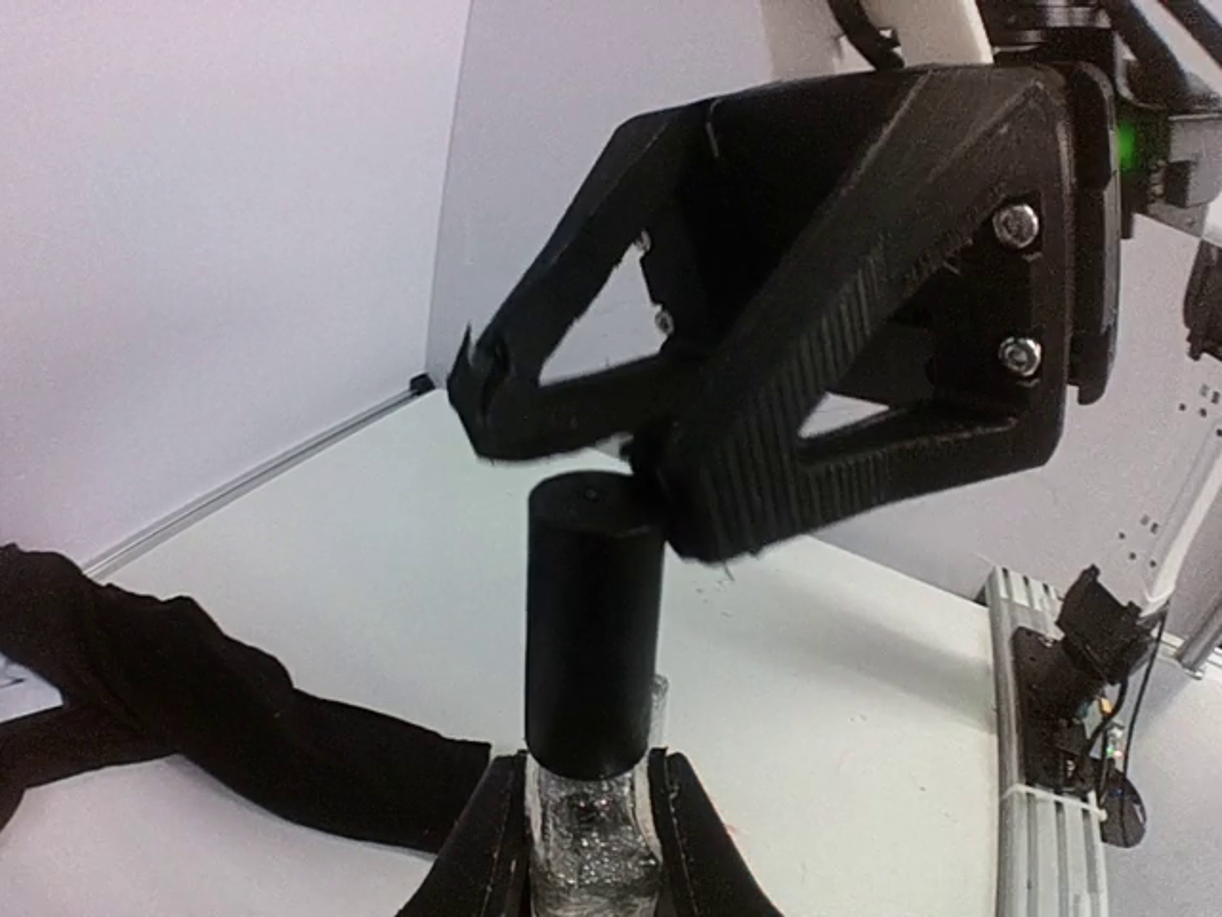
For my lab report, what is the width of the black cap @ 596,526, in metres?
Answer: 0.014 m
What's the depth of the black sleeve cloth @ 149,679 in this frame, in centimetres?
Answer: 30.3 cm
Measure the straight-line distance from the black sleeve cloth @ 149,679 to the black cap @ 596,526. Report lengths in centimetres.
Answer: 37.6 cm
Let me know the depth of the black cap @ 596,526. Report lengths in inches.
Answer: 2.5 in
